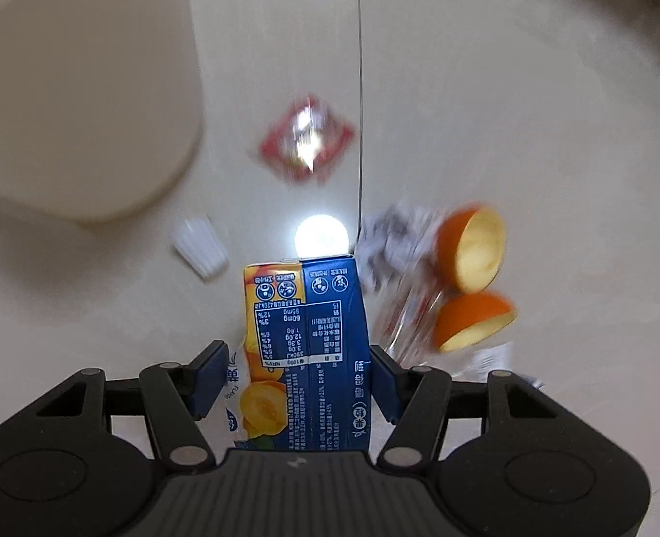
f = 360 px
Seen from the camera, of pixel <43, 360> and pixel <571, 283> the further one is pixel <571, 283>.
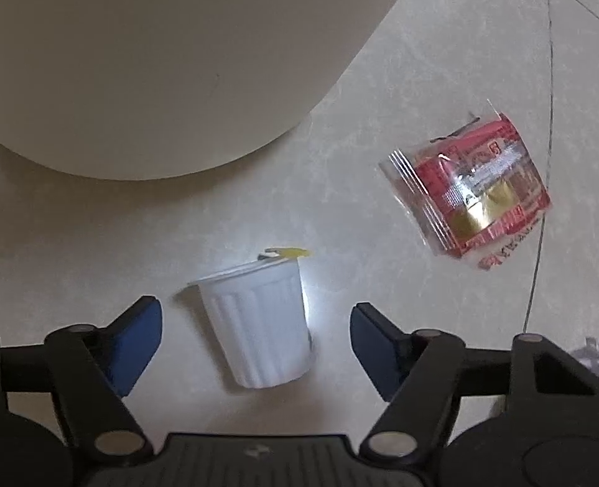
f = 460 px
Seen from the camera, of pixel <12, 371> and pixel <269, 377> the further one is pixel <269, 377>.
